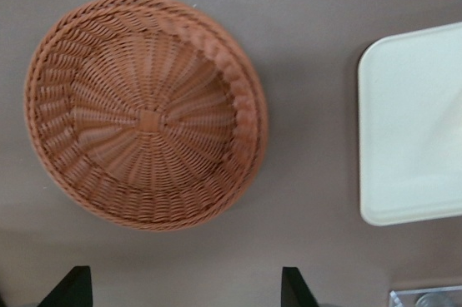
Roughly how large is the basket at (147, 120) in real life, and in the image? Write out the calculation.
Physical span ≈ 28.8 cm
Opposite edges: (41, 42), (250, 181)
Apparent span = sqrt((250 - 41)^2 + (181 - 42)^2) = 251 px
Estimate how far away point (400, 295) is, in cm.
54.5
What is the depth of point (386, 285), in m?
0.542
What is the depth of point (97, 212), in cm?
44.4
